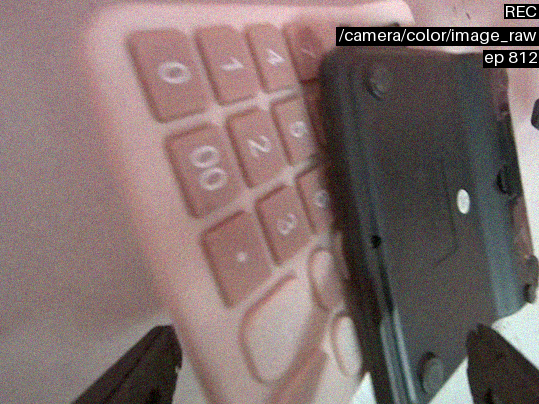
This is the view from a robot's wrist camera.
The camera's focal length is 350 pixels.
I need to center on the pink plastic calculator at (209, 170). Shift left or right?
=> Hmm, left.
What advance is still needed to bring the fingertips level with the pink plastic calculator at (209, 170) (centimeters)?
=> Close to 1.1 centimeters.
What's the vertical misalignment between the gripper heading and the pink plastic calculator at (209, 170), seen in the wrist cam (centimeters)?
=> Move 4.6 centimeters up.
